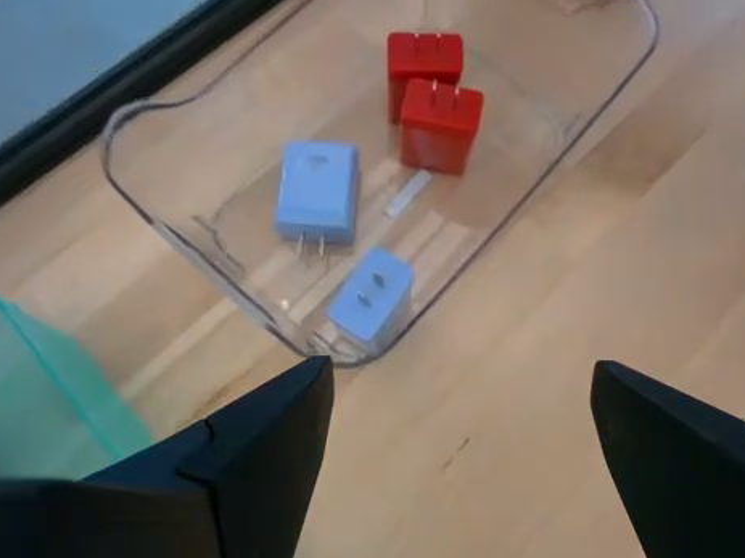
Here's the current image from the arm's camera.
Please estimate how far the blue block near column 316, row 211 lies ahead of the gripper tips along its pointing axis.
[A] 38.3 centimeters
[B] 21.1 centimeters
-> [B]
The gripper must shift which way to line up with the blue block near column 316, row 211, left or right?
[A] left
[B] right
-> [A]
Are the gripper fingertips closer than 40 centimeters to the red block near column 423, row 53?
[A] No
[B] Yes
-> [B]
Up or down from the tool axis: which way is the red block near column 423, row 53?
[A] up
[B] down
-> [A]
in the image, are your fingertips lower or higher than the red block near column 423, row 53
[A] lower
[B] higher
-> [A]
